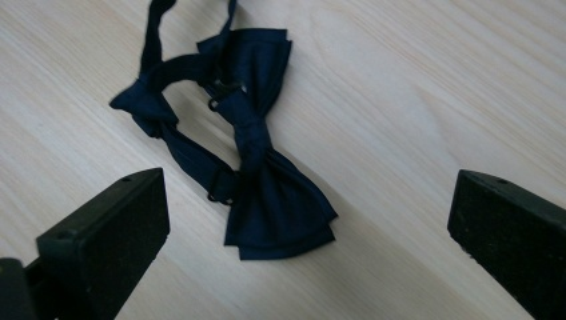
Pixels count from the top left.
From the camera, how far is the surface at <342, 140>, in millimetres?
approximately 151 mm
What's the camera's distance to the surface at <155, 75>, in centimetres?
approximately 13.4 cm
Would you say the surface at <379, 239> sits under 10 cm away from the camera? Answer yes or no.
no
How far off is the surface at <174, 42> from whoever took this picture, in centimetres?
approximately 15.7 cm
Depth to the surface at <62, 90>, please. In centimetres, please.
approximately 15.7 cm
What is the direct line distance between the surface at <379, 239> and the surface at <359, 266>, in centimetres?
approximately 1.7 cm
